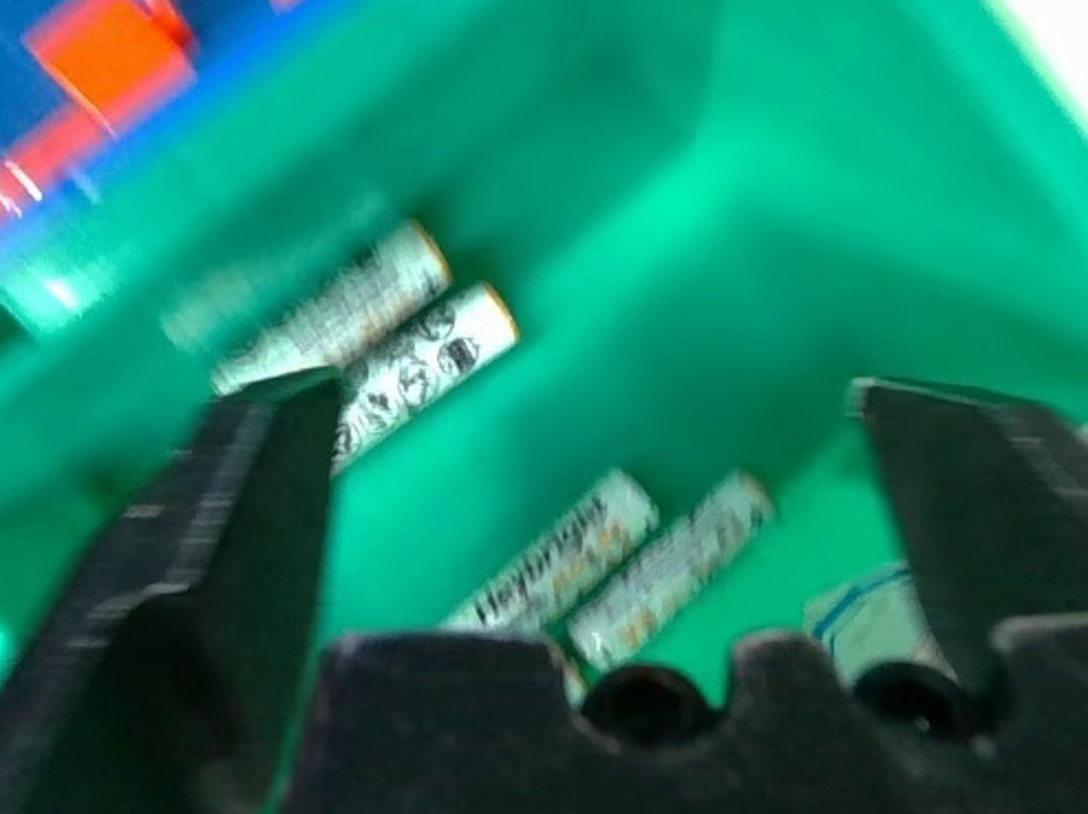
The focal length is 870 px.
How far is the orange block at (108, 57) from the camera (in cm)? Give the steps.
Physical size ≈ 2.3 cm
Opposite edges: (69, 93), (168, 5)
Size in the image = √((168 − 69)² + (93 − 5)²) = 132 px
Distance = focal length × physical size / size in the image = 870 × 2.3 / 132 = 15.2 cm
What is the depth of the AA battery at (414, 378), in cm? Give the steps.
Physical size ≈ 1.4 cm
Opposite edges: (388, 343), (431, 402)
Size in the image = √((431 − 388)² + (402 − 343)²) = 73 px
Distance = focal length × physical size / size in the image = 870 × 1.4 / 73 = 16.7 cm
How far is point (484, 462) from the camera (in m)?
0.180
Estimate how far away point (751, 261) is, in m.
0.185
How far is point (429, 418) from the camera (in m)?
0.178
